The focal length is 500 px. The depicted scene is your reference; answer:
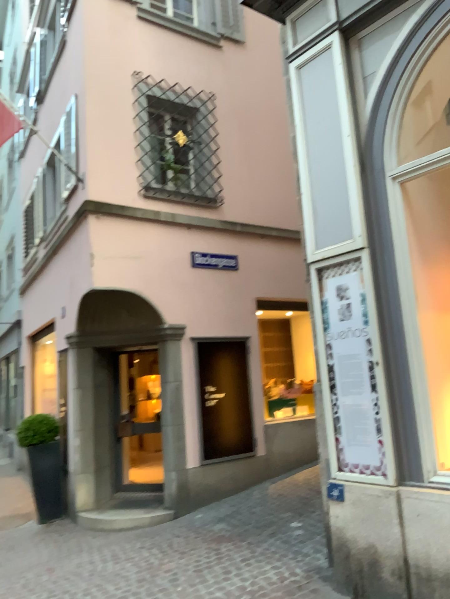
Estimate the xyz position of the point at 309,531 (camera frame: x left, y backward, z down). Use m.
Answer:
(-0.79, -4.65, 2.21)

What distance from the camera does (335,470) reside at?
3607mm

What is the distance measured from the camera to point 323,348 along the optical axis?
3760 mm

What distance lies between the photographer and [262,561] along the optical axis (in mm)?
4090

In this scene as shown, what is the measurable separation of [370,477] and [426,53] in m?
2.90

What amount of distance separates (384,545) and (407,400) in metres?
0.94

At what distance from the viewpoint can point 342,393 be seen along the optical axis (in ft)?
11.9

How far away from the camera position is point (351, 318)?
3.60 m

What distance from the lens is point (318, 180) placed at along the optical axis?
3.87 m

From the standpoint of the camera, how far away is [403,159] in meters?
3.68

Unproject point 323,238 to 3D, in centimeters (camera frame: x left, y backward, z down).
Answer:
(-75, -381, -41)

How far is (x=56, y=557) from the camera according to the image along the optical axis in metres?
4.79

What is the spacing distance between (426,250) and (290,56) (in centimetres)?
201

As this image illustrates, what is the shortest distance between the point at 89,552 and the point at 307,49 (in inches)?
194

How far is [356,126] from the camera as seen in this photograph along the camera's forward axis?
12.1 ft

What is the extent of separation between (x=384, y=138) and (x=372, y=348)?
4.85 feet

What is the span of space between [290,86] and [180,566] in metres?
4.10

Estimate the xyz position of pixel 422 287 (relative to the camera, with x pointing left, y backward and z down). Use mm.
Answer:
(-1344, -3416, -36)
